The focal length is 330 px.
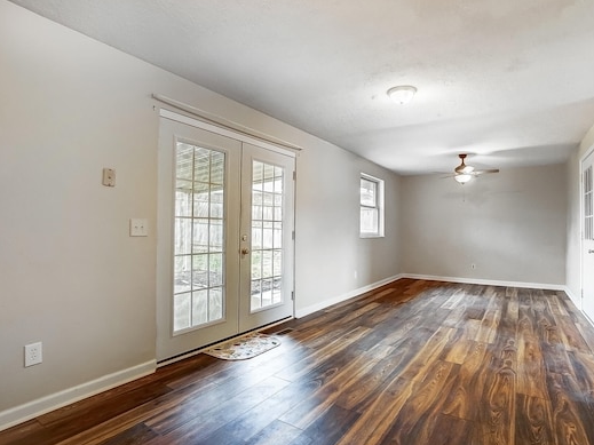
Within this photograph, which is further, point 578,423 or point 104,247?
point 104,247

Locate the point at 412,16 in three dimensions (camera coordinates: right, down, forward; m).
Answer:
(0.70, -1.25, 1.97)

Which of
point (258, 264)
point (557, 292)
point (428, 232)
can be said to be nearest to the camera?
point (258, 264)

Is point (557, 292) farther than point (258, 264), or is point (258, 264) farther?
point (557, 292)

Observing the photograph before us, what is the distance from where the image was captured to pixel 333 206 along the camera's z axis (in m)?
4.99

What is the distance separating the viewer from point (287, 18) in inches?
81.0

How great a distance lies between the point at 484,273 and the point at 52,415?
7.19 metres

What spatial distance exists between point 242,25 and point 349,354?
2.76 meters

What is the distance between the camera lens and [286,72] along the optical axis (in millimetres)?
2764

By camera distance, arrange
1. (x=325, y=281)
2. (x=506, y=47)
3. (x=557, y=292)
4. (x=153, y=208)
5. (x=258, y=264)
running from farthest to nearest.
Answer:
(x=557, y=292)
(x=325, y=281)
(x=258, y=264)
(x=153, y=208)
(x=506, y=47)

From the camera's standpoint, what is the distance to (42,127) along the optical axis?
2174 mm

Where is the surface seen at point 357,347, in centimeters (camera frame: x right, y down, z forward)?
(60, 122, 322)

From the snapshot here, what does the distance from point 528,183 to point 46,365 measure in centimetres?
765

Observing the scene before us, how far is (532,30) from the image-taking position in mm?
2032

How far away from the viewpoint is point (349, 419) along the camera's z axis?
1992 millimetres

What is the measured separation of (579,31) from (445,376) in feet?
8.45

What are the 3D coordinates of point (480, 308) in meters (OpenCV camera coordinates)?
(2.71, 1.27, 4.73)

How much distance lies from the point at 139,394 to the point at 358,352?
1809 millimetres

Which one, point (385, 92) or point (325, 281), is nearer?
point (385, 92)

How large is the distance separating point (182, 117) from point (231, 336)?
216 cm

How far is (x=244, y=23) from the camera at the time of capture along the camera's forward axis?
2.12 metres

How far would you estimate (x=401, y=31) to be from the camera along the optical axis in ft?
6.99

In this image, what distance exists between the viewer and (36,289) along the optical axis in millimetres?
2144
